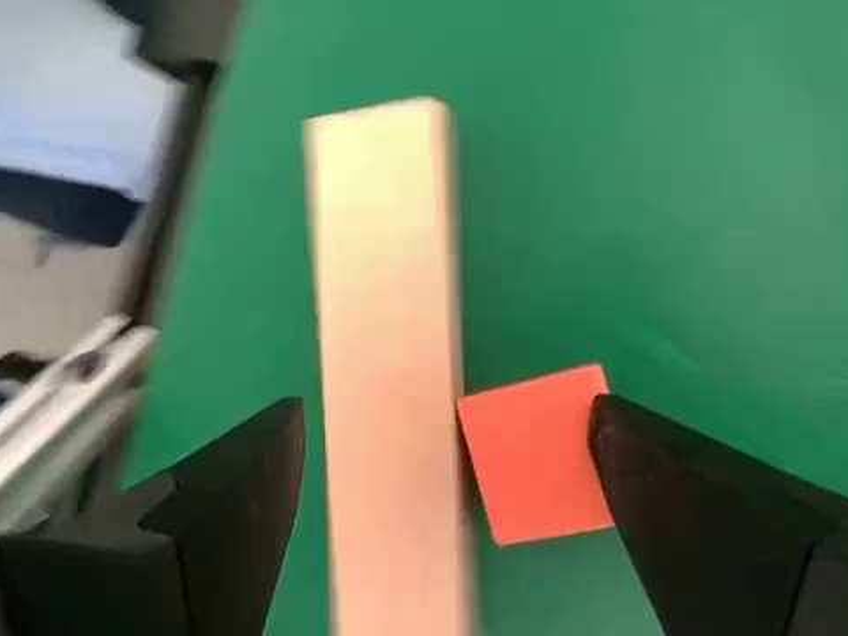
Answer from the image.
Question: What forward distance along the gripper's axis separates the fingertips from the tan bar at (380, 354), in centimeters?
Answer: 1.5 centimeters.

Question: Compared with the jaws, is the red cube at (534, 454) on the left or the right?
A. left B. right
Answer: B

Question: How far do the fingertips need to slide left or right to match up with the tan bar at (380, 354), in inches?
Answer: Left: 0.5 inches.

